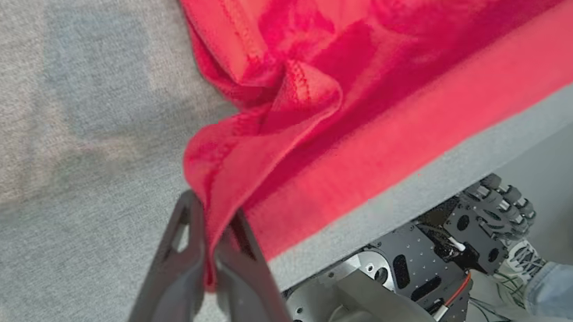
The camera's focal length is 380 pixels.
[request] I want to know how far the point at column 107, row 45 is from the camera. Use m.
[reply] 0.146
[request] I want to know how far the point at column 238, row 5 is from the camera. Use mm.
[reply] 150
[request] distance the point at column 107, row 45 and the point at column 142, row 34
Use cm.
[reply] 1.5
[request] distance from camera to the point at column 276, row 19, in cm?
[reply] 16.1
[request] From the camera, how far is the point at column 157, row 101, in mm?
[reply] 163
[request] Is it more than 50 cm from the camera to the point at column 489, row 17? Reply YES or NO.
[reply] NO
